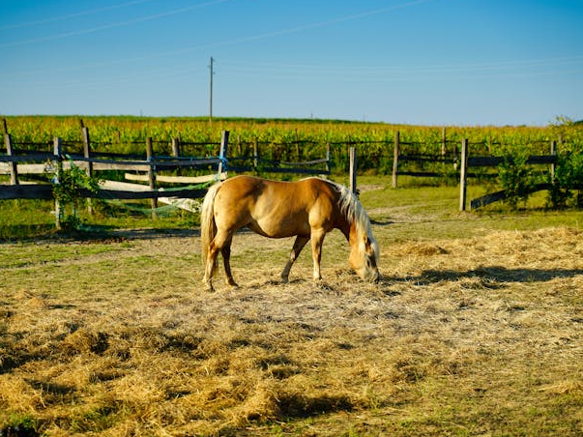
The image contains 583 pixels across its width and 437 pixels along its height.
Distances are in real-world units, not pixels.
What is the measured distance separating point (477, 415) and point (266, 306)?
2.96 metres

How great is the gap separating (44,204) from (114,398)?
11.6 m

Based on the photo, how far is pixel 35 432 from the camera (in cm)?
347

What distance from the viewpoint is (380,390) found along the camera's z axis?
419 cm

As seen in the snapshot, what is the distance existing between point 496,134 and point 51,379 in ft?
107

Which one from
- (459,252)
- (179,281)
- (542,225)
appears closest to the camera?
(179,281)

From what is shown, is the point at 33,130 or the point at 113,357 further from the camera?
the point at 33,130

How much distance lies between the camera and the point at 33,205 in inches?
553

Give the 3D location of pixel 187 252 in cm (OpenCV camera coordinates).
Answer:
(-177, 58, 964)

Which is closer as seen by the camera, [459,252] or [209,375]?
[209,375]

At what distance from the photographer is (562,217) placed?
13.7 m

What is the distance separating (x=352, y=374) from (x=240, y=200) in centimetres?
314

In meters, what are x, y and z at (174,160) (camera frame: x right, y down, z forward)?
(-2.87, -1.41, 13.92)

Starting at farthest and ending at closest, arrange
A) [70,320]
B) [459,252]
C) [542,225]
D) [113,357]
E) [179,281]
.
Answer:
[542,225], [459,252], [179,281], [70,320], [113,357]

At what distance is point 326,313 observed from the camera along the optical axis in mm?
6120

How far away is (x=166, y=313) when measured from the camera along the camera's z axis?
5.92m

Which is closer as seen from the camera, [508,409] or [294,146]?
[508,409]

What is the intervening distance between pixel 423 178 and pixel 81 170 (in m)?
14.2

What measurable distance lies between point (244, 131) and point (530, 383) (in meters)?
28.6

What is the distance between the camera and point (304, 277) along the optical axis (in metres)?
7.66

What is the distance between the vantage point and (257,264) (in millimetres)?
8798

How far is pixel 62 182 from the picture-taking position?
1118 centimetres

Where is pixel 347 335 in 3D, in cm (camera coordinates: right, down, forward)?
(54, 112, 544)
